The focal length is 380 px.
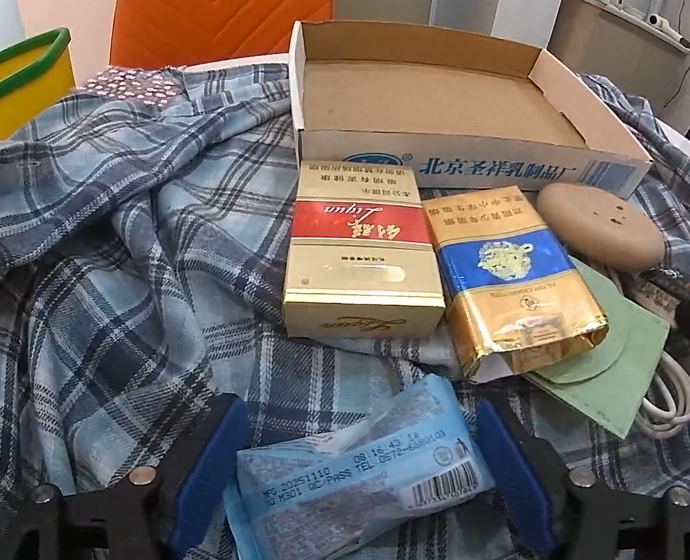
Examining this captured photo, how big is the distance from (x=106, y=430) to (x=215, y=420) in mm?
58

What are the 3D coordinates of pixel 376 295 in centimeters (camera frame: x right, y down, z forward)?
(1.1, 0.5, 12.7)

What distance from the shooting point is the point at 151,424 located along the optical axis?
116 mm

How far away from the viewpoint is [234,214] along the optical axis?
19.2 cm

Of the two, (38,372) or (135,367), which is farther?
(135,367)

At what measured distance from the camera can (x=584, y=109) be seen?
0.251 m

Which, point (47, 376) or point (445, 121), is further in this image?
point (445, 121)

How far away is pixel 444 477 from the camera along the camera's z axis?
0.091 m

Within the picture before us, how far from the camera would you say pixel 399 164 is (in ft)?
0.618

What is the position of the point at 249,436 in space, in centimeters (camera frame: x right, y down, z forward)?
(-3.2, 5.1, 11.5)

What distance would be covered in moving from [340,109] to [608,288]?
8.02 inches

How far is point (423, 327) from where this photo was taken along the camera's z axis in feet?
0.438

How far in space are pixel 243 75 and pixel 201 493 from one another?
1.027ft

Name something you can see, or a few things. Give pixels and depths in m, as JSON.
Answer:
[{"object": "blue plaid cloth", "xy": [53, 287], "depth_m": 0.131}, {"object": "empty cardboard box", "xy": [595, 166], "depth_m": 0.191}, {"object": "light blue plastic packet", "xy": [355, 486], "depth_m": 0.094}]

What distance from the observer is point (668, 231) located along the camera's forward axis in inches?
8.17

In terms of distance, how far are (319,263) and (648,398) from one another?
0.157 m

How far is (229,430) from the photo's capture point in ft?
0.310

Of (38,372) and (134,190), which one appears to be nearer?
(38,372)
